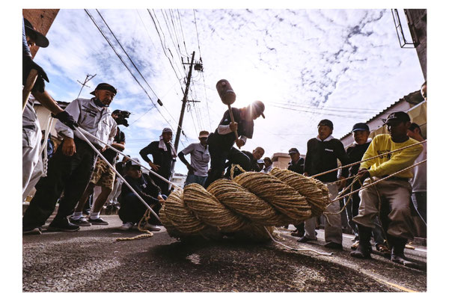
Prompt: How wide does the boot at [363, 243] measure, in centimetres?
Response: 9.3 centimetres

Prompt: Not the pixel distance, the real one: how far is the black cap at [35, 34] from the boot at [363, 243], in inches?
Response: 104.7 inches

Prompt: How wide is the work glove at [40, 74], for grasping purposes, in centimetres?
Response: 12.0 centimetres

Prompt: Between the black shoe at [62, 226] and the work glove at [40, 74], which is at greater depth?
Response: the black shoe

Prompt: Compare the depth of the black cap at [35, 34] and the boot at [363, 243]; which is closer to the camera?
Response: the black cap

